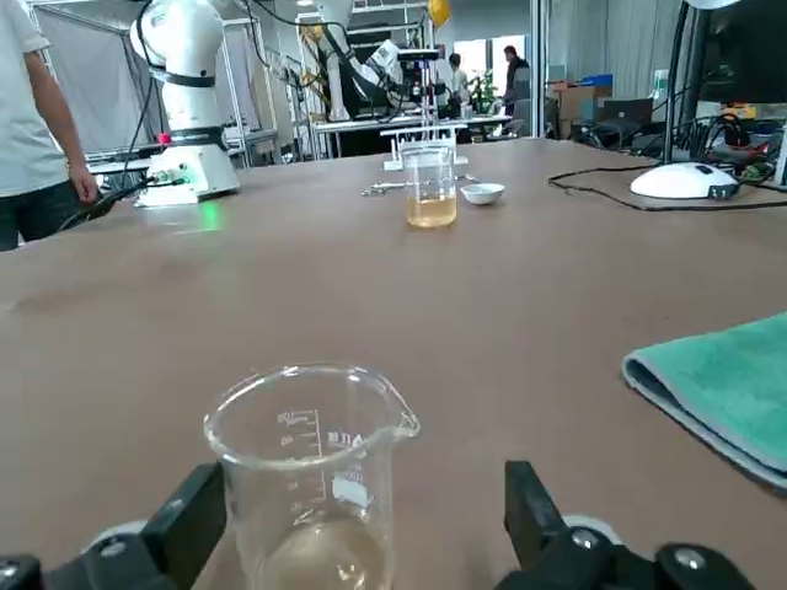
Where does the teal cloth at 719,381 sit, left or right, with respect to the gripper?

Right for the teal cloth at 719,381.

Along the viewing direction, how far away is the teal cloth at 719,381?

Close to 0.242 m.

